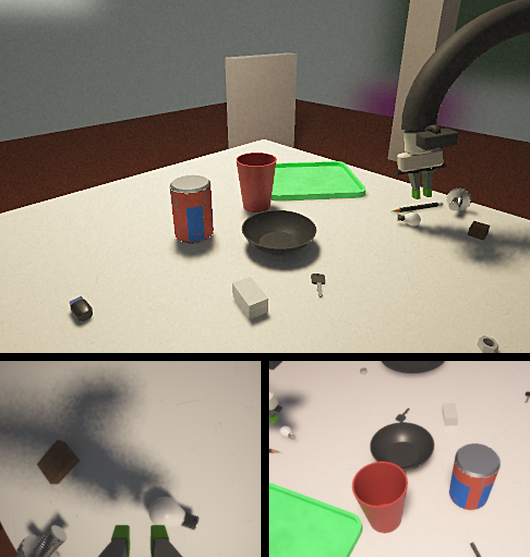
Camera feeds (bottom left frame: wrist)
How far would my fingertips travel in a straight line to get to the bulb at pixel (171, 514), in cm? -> About 3.9 centimetres
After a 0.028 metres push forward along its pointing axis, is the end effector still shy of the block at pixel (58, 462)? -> Yes
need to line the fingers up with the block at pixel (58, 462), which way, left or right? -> Left
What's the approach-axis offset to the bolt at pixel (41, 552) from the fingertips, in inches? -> About 1.3 inches
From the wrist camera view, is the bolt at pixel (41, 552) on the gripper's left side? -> Yes
